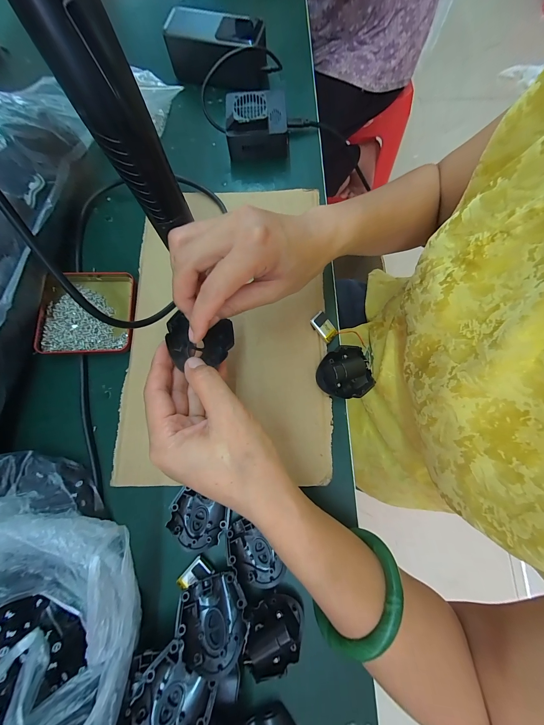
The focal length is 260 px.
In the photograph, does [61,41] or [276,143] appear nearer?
[61,41]

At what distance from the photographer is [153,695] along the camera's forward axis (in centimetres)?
20.2

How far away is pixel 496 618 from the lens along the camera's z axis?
8.09 inches

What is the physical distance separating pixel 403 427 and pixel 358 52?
0.831m

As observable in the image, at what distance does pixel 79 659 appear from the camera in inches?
8.98

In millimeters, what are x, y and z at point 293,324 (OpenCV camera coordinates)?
(25, -43, 298)

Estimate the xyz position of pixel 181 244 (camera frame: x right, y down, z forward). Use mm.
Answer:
(-64, -83, 185)

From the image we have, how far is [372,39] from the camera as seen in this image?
0.596 meters

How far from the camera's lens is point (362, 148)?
862 mm

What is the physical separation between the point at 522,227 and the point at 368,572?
0.875ft

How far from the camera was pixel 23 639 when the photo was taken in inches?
8.76

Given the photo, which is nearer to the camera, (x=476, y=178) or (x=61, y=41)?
(x=61, y=41)

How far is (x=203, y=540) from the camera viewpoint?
0.821 feet

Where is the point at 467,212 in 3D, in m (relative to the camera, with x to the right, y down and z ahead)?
(0.164, -0.125, 0.221)

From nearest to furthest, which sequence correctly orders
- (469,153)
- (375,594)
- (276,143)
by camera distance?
1. (375,594)
2. (469,153)
3. (276,143)

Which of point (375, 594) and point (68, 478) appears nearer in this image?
point (375, 594)

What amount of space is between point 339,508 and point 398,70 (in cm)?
97.6

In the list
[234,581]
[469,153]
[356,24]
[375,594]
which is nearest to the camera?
[375,594]

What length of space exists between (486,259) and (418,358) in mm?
98

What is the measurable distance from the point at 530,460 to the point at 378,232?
22.0cm

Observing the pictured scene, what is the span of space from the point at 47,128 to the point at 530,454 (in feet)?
1.715

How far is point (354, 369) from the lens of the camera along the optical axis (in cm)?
27.4

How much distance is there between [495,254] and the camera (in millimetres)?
201
